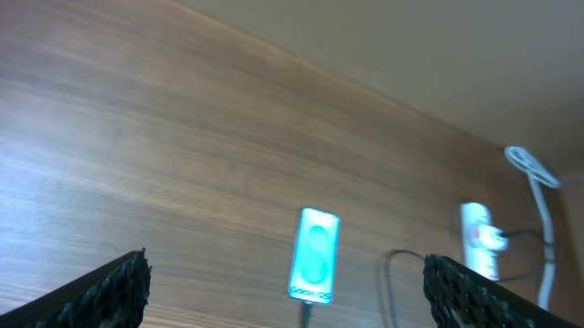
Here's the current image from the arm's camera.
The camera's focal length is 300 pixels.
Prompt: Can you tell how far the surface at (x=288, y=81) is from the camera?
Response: 60.2cm from the camera.

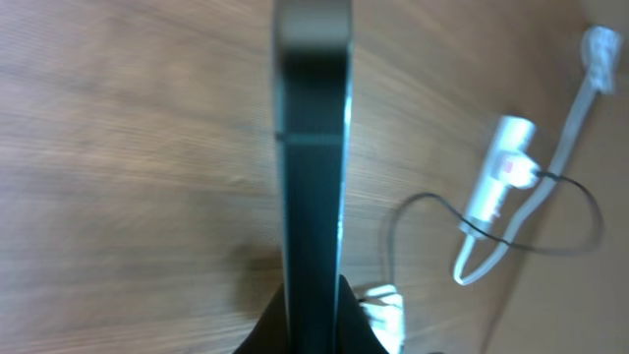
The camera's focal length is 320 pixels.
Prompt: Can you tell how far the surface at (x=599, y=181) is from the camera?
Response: 72.2cm from the camera.

